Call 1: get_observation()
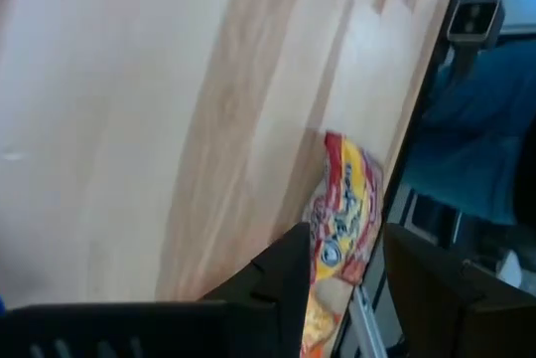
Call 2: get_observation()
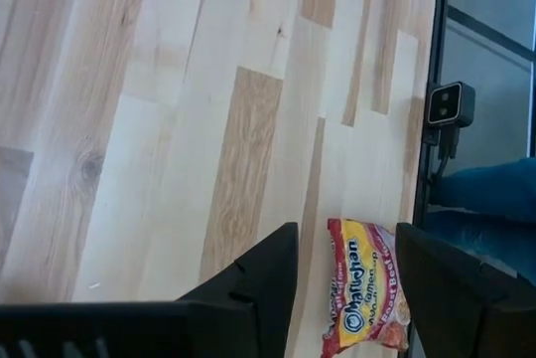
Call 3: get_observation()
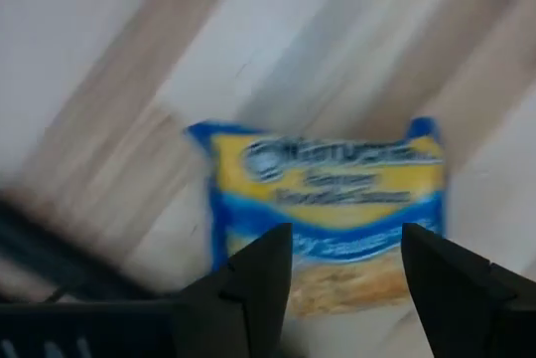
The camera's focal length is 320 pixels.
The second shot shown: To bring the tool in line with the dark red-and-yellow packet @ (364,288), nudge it right.
